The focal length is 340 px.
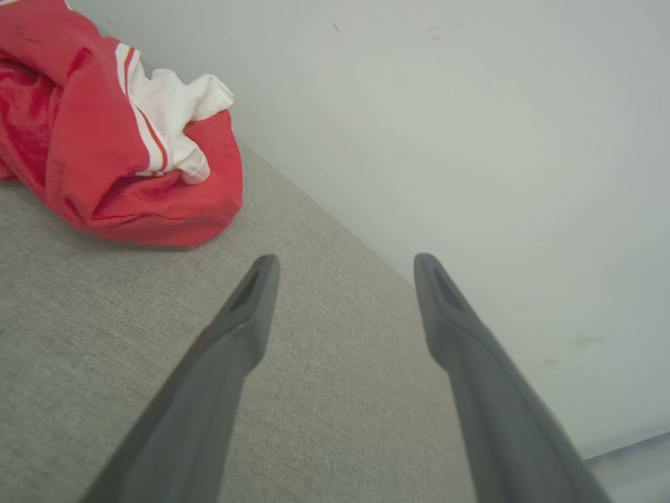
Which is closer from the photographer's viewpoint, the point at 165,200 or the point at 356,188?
the point at 165,200

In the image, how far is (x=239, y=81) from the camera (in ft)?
1.813

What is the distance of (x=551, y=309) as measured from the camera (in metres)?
0.722

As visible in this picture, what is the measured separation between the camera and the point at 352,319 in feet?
1.127

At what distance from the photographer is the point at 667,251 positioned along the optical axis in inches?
24.01

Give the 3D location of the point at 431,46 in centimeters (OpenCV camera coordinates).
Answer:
(14.2, -30.5, 48.7)

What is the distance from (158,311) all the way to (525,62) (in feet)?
1.869

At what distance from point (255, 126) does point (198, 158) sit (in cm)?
37.1

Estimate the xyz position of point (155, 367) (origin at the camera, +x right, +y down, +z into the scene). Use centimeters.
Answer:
(-10.1, 6.5, 20.0)

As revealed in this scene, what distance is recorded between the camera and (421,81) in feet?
1.688

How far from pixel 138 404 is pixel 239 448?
0.203 feet

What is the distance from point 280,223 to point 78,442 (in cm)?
24.2

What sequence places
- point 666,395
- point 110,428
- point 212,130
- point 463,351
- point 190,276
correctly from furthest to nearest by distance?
1. point 666,395
2. point 212,130
3. point 190,276
4. point 110,428
5. point 463,351

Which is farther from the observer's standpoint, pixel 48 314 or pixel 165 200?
pixel 165 200

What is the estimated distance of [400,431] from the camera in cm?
29.7

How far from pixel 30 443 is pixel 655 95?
2.546ft

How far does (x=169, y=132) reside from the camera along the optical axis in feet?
0.770

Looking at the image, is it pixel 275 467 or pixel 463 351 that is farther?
pixel 275 467

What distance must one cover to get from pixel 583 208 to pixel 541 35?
0.309 metres

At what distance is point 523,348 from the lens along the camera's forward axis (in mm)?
792

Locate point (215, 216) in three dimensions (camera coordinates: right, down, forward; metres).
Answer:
(-0.088, -0.026, 0.256)

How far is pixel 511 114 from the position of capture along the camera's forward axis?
0.521 metres

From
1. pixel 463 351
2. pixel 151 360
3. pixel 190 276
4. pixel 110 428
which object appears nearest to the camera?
pixel 463 351
